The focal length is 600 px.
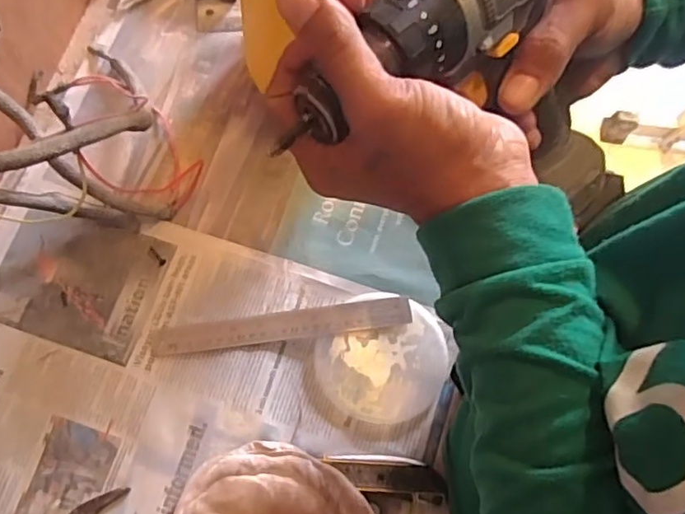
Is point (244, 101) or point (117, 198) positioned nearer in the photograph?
point (117, 198)

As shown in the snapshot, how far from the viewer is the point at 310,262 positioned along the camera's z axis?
584mm

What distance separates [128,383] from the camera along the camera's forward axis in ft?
1.699

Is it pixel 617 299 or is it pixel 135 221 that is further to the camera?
pixel 135 221

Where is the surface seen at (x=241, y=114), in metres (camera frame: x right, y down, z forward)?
(-0.109, -0.147, 0.641)

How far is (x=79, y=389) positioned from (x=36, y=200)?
0.177 meters

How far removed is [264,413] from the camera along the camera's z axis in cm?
51.9

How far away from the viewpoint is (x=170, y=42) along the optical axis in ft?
2.162

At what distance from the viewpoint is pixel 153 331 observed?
0.541 meters

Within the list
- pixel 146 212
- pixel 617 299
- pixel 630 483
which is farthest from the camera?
pixel 146 212

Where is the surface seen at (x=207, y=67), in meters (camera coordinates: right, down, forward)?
(-0.148, -0.199, 0.655)

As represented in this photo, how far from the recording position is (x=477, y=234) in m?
0.275

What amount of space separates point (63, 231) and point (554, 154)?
0.433 m

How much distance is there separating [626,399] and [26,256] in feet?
1.707

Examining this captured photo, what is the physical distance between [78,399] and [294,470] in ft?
0.675

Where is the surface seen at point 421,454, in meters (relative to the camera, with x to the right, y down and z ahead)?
(0.068, 0.175, 0.521)

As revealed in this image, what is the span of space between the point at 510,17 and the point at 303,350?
331 millimetres

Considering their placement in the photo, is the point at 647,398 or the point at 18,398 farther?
the point at 18,398

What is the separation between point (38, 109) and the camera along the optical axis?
0.604 metres

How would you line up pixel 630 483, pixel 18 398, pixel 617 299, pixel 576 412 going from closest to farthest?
pixel 630 483
pixel 576 412
pixel 617 299
pixel 18 398

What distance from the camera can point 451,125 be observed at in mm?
270

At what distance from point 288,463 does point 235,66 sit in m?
0.421

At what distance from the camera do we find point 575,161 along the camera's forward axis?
15.78 inches
